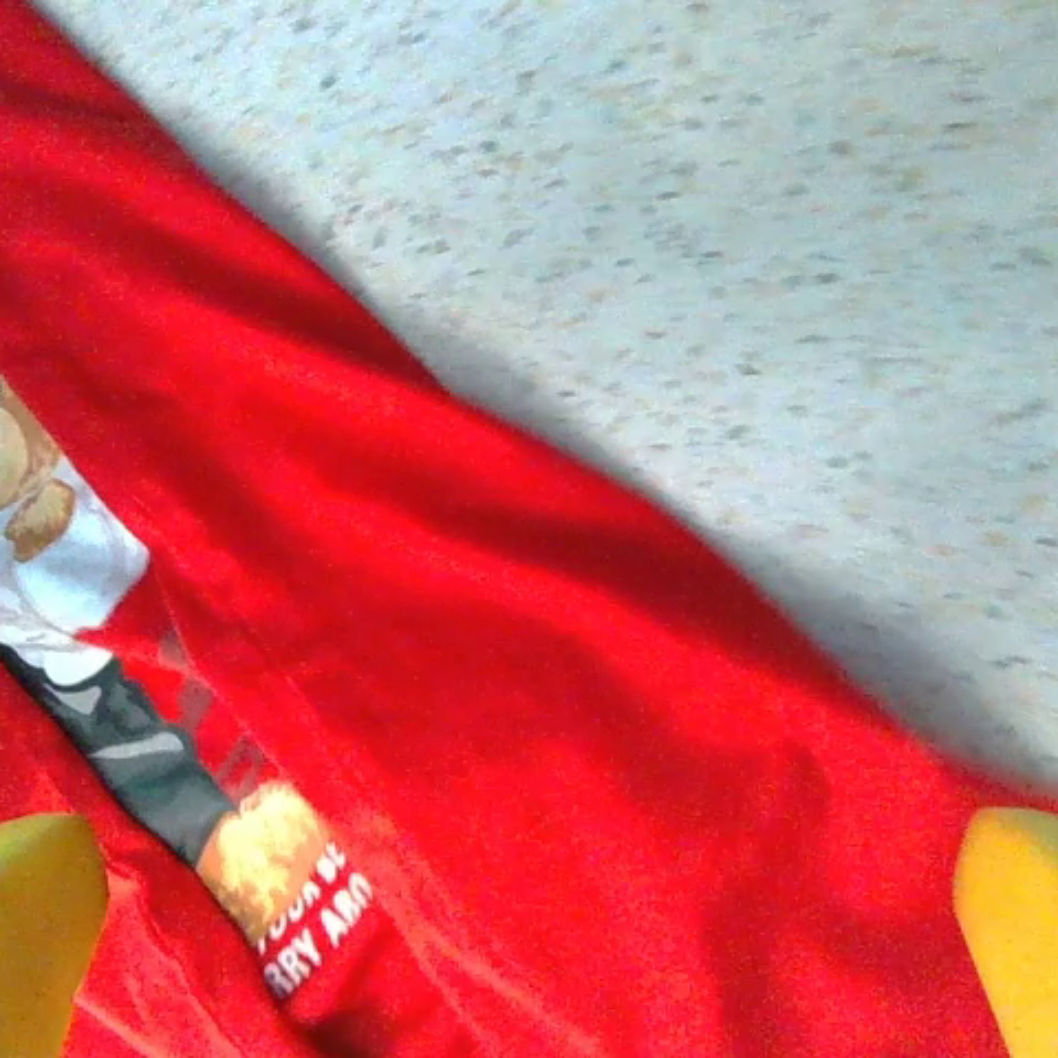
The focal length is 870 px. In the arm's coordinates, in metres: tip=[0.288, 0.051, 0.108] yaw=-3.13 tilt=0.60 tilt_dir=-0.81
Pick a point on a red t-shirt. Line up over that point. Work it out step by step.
Red t-shirt: pixel (644, 750)
Where the gripper would land: (717, 692)
Error right in the image ≈ -0.016 m
Error up in the image ≈ -0.014 m
Image right, in the arm's axes = (cos(yaw), sin(yaw)) = (cos(-3.13), sin(-3.13)) = (-1.000, -0.012)
Image up, in the arm's axes = (-sin(yaw), cos(yaw)) = (0.012, -1.000)
Move = error right × image right + error up × image up = -0.016 × (-1.000, -0.012) + (-0.014) × (0.012, -1.000) = (0.016, 0.014) m
New position = tip + move = (0.288, 0.051) + (0.016, 0.014) = (0.304, 0.065) m
Length of the move = √(0.016² + 0.014²) = 0.021 m
Lined up before the move (within 0.02 m)? 0.021 ≥ 0.02, so no
